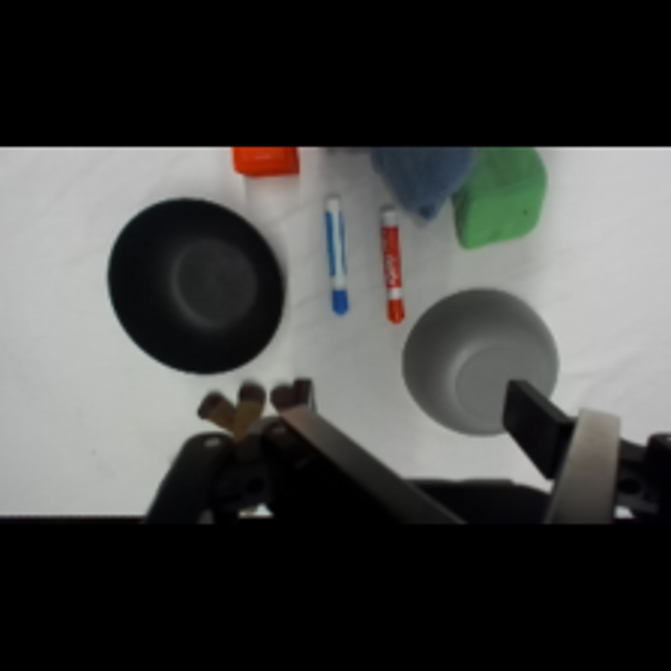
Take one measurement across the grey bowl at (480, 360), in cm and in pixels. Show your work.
Physical size ≈ 16.2 cm
Edges: (420, 406), (534, 314)
Apparent size = √((534 - 420)² + (406 - 314)²) = 146 px
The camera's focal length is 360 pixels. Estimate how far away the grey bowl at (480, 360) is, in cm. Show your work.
Depth = focal length · physical size / apparent size = 360 · 16.2 / 146 = 39.9 cm
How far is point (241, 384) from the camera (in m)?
0.458
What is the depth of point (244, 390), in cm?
44.4
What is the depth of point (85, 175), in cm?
39.7
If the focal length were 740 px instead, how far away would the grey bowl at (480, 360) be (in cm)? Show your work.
Depth = focal length · physical size / apparent size = 740 · 16.2 / 146 = 82.1 cm
